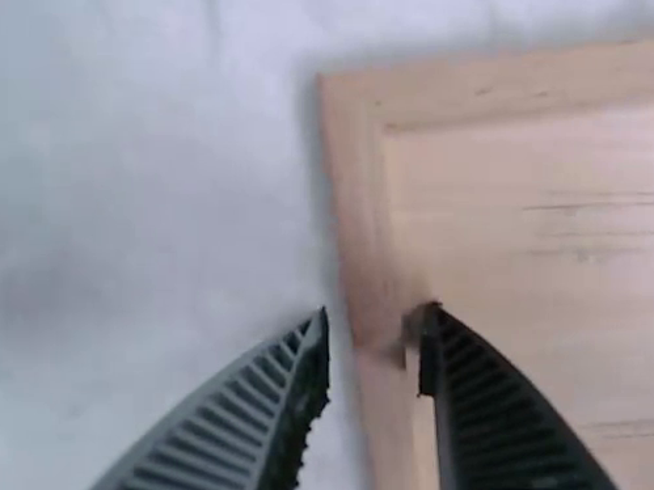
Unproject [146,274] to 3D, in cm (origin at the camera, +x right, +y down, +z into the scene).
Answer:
(-3.5, 0.6, 11.7)

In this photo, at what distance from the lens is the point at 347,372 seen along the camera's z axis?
0.127 meters

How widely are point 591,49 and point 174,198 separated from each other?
77 millimetres

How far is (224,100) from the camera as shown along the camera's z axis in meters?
0.102

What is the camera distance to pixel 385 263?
0.380 feet

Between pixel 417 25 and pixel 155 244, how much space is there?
0.062 meters

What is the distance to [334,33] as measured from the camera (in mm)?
97

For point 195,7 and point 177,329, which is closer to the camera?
point 195,7

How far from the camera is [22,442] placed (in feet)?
0.440

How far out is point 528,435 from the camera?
0.091 m

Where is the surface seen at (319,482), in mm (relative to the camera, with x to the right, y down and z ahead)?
(-2, 54, 138)

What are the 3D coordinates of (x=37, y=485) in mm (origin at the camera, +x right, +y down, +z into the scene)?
(-65, 54, 139)

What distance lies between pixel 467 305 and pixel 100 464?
0.088 m

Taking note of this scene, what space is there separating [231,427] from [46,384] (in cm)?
5.4

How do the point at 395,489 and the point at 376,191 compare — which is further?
the point at 395,489

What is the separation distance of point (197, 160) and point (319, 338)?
1.59 inches

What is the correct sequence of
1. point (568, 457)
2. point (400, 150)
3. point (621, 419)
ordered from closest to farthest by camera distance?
point (568, 457) < point (400, 150) < point (621, 419)

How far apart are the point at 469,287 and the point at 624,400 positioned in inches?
1.84

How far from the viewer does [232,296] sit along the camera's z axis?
0.387 feet

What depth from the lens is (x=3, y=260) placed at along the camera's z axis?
116 millimetres

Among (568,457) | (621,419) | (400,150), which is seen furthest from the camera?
(621,419)

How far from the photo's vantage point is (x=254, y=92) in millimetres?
101

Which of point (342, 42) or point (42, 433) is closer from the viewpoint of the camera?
point (342, 42)
